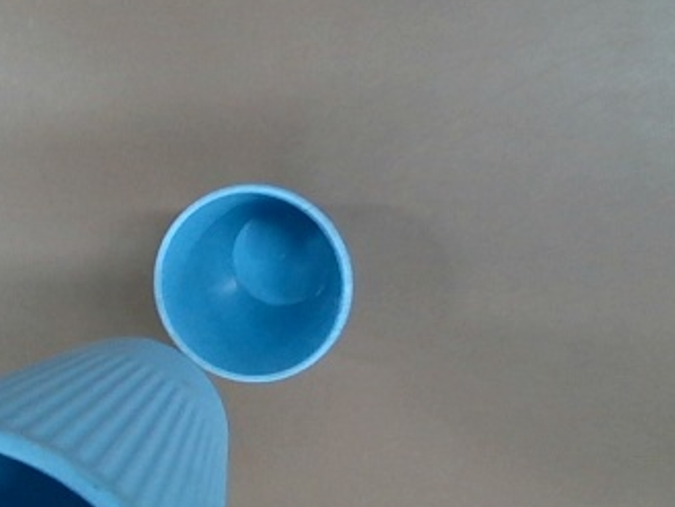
Along the camera's viewing axis, the point at column 641, row 214 is 16.6 inches out.
From the point at column 622, row 321 to the point at column 641, row 214 it is 2.2 inches.
The estimated depth of the point at column 329, row 401 from the camera is 17.5 inches.
The camera is separated from the point at column 585, row 376 by 17.0 inches.
